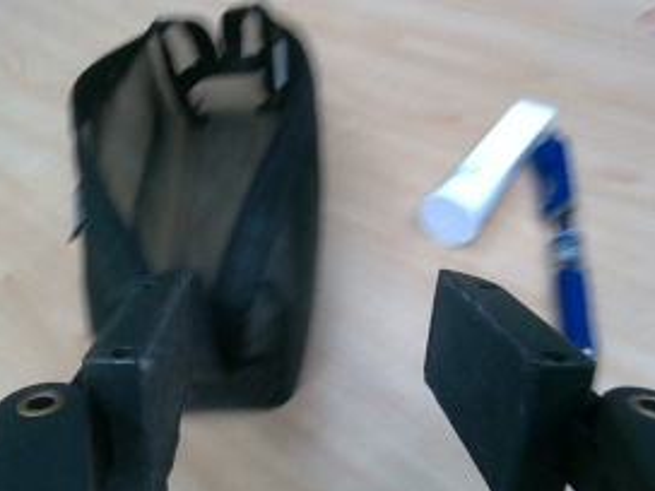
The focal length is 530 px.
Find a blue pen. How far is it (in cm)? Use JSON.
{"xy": [552, 162], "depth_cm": 24.7}
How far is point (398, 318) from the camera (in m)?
0.214
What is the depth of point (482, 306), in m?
0.085
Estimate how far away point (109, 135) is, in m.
0.209
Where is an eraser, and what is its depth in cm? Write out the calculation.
Pixel: (456, 208)
Opposite edges: (472, 152), (507, 186)
Size in pixels = √((507 − 472)² + (186 − 152)²) = 49 px
Physical size ≈ 2.2 cm
Depth = focal length × physical size ÷ size in pixels = 530 × 2.2 ÷ 49 = 23.8 cm
